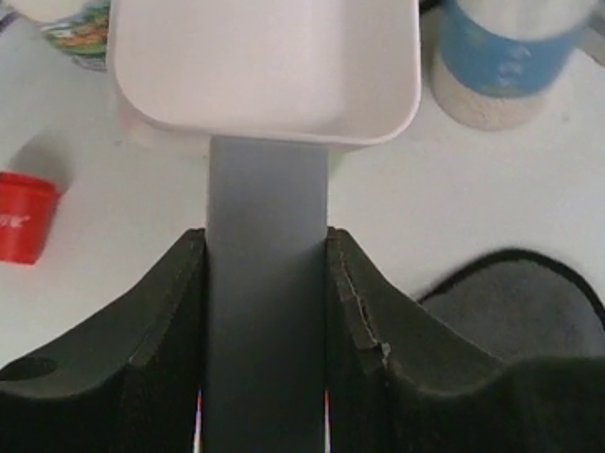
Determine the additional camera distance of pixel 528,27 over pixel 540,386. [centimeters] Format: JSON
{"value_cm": 20.5}
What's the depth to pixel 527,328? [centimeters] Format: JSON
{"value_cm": 27.2}
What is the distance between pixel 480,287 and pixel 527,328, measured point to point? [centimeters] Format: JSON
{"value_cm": 2.5}
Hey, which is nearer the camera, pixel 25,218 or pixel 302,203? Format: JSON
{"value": "pixel 302,203"}
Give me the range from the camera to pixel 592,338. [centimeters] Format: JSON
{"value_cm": 27.3}
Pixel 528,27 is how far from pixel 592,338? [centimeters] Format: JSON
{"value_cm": 12.6}
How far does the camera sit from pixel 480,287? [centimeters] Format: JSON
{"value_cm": 28.5}
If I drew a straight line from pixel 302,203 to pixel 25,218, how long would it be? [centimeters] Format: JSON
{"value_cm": 23.4}
